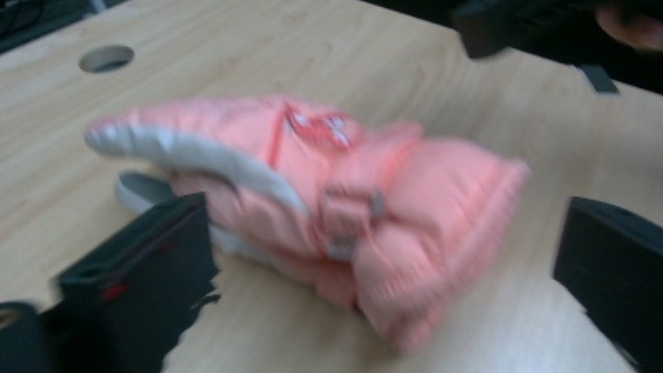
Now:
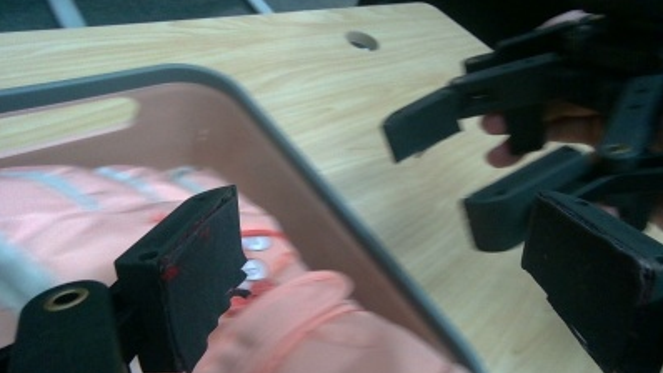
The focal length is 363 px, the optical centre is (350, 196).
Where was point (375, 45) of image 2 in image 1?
[131, 56]
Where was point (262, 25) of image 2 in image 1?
out of view
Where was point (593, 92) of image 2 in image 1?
out of view
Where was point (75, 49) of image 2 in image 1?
out of view
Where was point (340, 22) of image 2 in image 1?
[74, 44]
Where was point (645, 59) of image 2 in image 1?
out of view
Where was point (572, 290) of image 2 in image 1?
on the gripper
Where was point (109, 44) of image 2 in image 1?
out of view
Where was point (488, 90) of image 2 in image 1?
out of view
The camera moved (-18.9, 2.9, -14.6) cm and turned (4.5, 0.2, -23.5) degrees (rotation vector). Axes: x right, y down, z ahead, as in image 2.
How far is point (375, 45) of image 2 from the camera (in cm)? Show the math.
Same point in image 1: (131, 56)
Lens distortion: small
With the camera's turn undone = (131, 56) rotated by (-4.5, -0.2, 23.5) degrees = (203, 14)
Shift in x = 203 - 375 = -172 px
Pixels from centre = 203 - 350 = -147 px
Depth = (focal length × move right - pixels from centre × move ahead) / shift = (363 × (-18.9) - (-147) × (-14.6)) / (-172) = (-6860.7 - 2146.2) / (-172) = -9006.9 / (-172) = 52.4 cm
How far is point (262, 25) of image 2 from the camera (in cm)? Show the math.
Same point in image 1: out of view, so can't triangulate
Depth ≈ 45.8 cm
